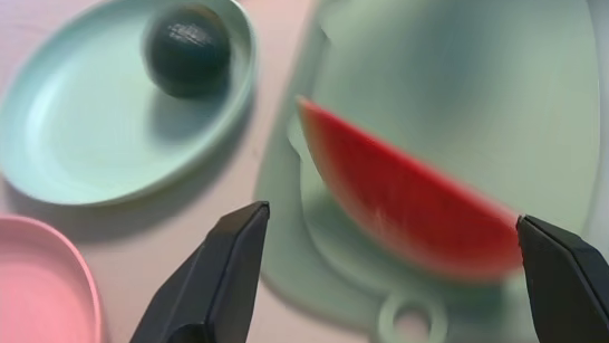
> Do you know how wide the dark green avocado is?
5.7 cm
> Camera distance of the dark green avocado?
28.3 cm
